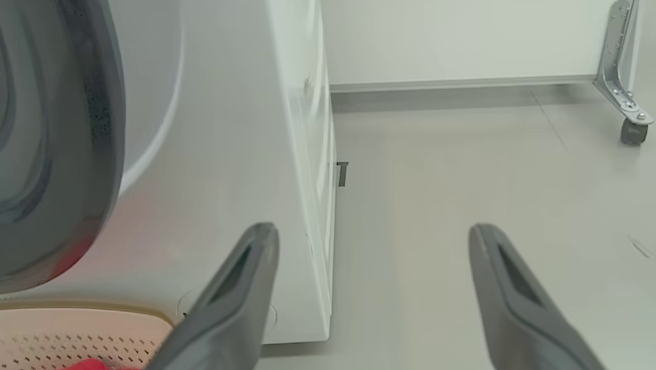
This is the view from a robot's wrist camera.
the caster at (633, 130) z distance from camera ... 0.866 meters
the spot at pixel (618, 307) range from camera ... 0.589 meters
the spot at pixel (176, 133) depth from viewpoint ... 0.392 meters
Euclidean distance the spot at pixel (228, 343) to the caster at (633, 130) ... 0.982 meters
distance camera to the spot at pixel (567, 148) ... 0.889 meters
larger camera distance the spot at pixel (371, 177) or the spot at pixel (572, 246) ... the spot at pixel (371, 177)
